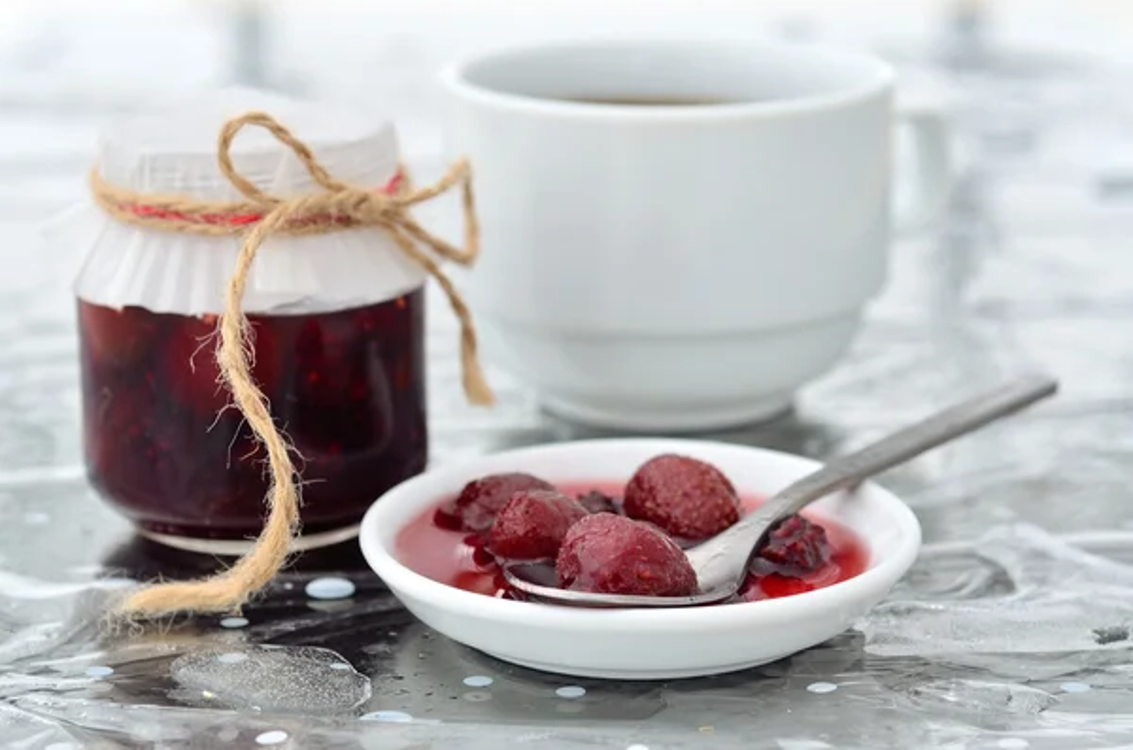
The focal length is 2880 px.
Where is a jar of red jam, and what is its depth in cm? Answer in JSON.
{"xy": [289, 312], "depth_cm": 57.0}
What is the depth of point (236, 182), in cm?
55.8
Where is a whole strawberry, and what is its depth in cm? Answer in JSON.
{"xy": [624, 560], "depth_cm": 51.4}
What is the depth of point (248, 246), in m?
0.55
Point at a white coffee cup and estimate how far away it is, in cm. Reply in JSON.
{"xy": [678, 221], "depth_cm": 62.9}
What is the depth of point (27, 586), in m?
0.57
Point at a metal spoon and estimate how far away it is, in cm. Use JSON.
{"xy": [788, 501], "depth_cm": 56.0}
